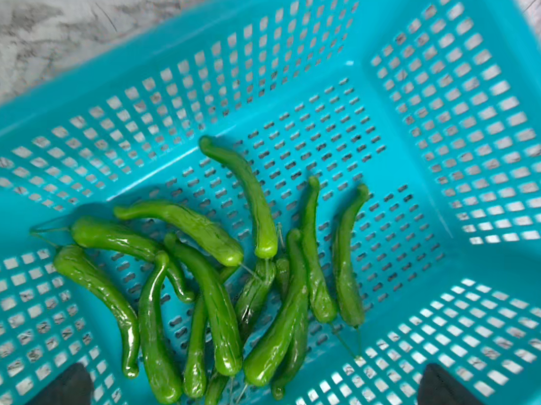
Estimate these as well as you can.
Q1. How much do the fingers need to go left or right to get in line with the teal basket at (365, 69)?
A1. Right: 10.5 cm

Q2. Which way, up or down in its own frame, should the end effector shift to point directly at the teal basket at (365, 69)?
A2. Up

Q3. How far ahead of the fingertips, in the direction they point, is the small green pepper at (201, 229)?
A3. About 12.8 cm

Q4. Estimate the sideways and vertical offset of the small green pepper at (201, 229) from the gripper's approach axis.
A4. Left: 2.9 cm and down: 3.6 cm

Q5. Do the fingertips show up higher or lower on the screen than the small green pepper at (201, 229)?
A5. Lower

